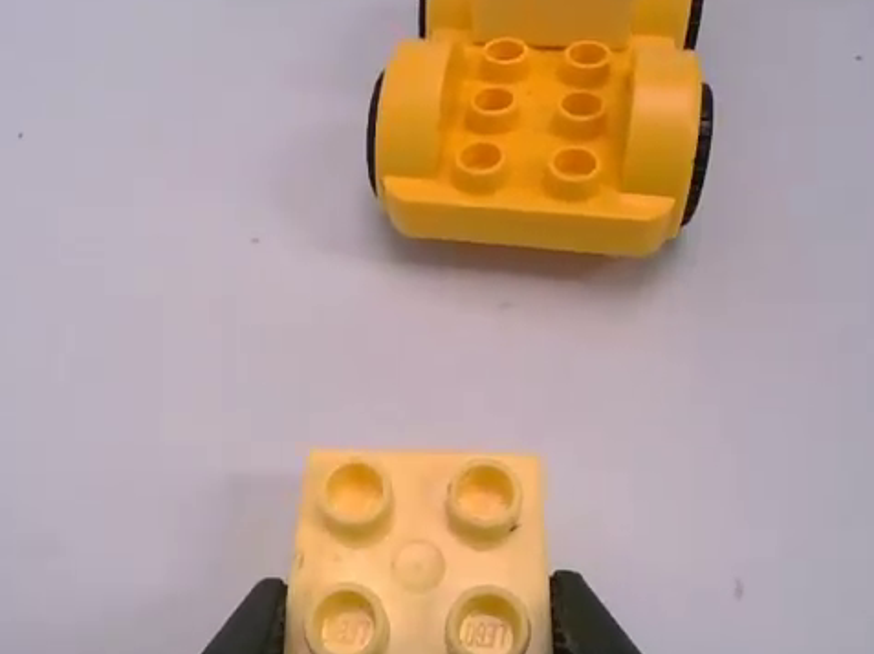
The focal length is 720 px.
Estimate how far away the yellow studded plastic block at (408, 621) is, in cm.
8.5
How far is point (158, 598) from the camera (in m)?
0.111
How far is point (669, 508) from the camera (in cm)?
11.3
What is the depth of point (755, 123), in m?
0.162
